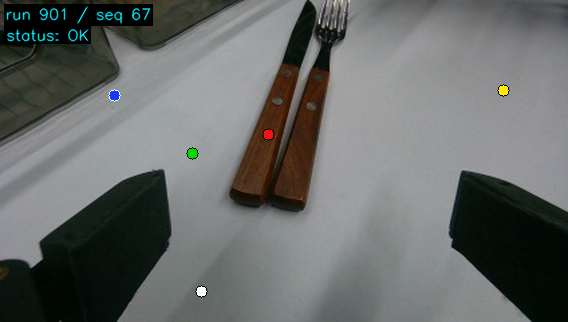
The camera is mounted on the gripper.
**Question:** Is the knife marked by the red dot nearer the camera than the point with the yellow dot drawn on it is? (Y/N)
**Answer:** Y.

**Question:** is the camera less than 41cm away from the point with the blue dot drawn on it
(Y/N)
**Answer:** Y.

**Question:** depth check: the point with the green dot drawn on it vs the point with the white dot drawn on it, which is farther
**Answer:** Ranking the point with the green dot drawn on it and the point with the white dot drawn on it by depth, the farther comes out as the point with the green dot drawn on it.

